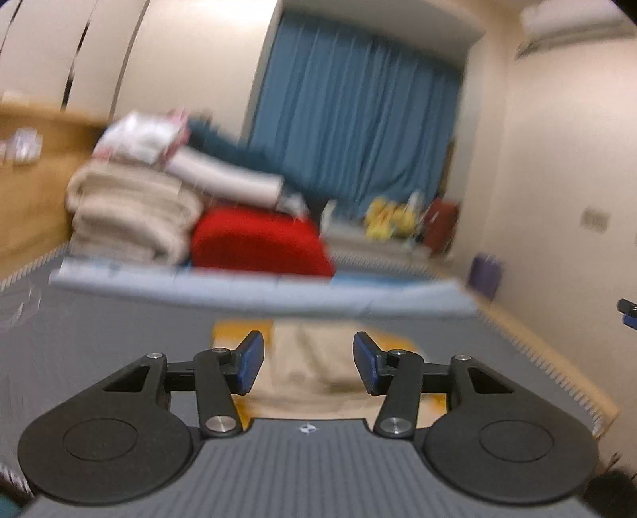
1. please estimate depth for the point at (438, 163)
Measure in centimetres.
240.1cm.
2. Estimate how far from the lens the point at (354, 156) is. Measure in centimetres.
231.6cm.
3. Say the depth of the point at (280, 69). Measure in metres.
2.001m.
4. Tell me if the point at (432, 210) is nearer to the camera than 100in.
Yep.
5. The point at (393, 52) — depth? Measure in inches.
81.3in.
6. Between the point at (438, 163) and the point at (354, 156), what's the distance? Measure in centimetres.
80.3cm.
